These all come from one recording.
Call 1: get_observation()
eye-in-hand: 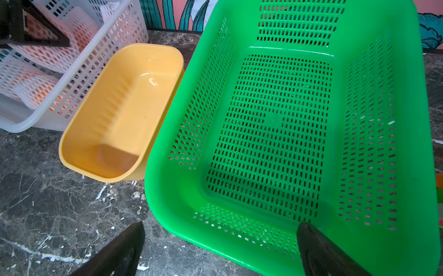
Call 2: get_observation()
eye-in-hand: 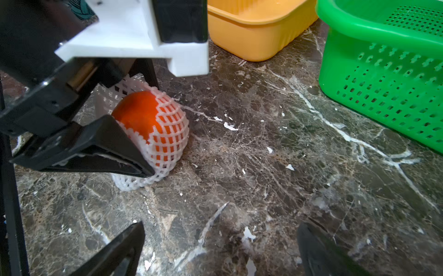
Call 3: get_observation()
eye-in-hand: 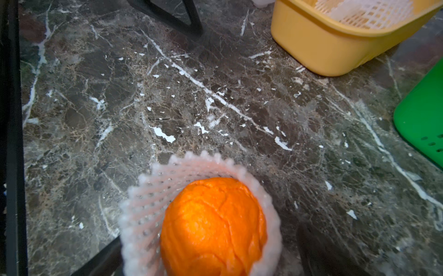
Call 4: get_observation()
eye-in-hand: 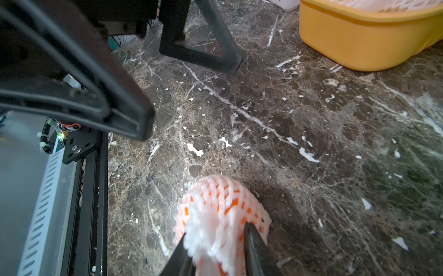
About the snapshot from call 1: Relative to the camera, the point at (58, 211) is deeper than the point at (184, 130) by 3.0 in.
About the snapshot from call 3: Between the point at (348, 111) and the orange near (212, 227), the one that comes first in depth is the orange near (212, 227).
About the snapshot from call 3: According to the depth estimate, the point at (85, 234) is 5.3 in from the camera.
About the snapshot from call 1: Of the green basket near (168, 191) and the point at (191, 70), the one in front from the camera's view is the green basket near (168, 191).
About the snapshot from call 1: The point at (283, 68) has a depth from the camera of 12.1 in.
